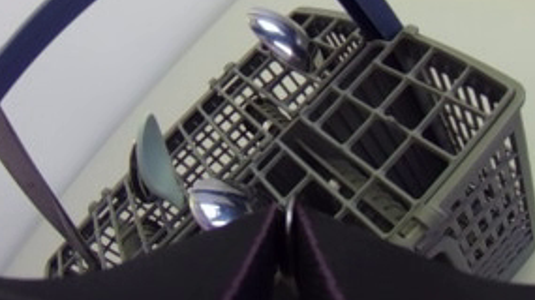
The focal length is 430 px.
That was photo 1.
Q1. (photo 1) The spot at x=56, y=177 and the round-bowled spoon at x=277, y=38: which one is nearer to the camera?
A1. The round-bowled spoon at x=277, y=38

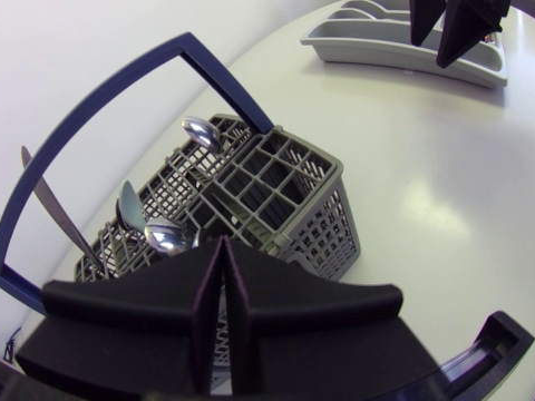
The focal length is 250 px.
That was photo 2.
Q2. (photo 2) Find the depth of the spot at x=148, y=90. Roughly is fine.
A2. About 519 millimeters

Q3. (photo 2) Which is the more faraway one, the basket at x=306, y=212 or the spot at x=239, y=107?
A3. The spot at x=239, y=107

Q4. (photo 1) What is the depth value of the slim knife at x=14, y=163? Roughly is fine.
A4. About 161 millimeters

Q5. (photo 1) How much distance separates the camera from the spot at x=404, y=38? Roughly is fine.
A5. About 157 millimeters

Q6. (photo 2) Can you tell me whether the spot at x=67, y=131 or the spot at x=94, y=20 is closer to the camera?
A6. The spot at x=67, y=131

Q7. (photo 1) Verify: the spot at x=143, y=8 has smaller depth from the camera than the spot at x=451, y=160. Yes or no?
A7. No

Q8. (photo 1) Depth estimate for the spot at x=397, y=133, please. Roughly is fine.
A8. About 138 millimeters

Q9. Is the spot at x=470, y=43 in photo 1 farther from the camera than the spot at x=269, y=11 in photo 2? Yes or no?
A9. No

